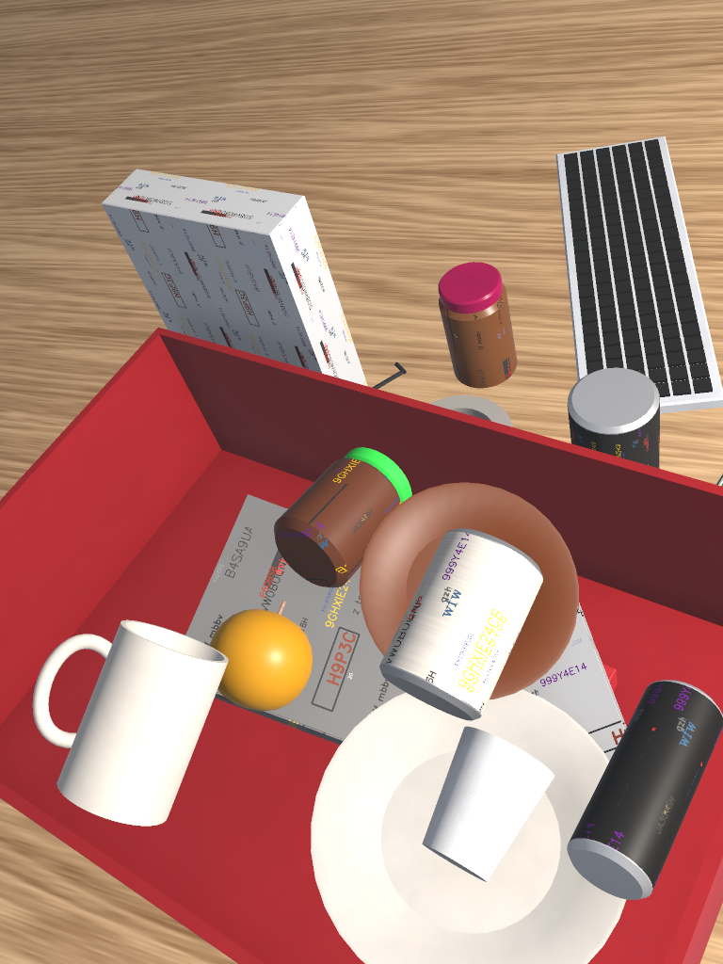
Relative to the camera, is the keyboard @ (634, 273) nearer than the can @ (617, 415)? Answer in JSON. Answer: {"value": false}
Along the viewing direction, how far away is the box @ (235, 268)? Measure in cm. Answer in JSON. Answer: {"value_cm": 79.5}
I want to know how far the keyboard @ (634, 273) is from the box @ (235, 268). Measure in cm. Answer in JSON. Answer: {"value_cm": 44.8}
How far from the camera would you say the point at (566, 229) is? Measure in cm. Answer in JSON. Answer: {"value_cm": 108.0}
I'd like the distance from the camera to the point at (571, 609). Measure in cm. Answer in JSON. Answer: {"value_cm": 68.7}
